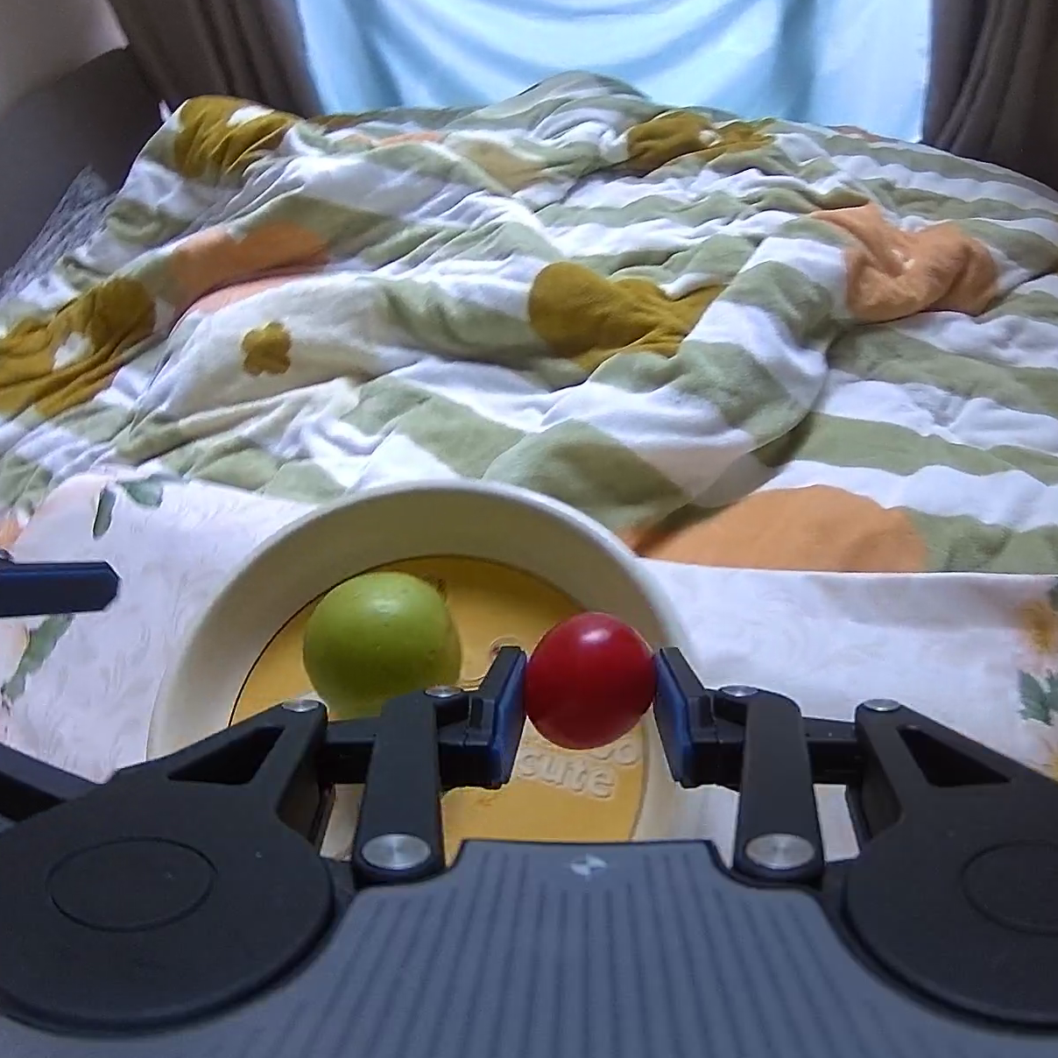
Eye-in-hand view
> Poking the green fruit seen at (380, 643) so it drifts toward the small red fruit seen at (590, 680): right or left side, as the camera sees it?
Left.
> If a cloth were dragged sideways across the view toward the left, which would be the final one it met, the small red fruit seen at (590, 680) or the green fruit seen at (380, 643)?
The green fruit.
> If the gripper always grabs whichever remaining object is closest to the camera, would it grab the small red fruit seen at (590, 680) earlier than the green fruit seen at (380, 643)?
Yes.
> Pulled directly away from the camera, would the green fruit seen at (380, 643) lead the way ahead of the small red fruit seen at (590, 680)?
Yes.
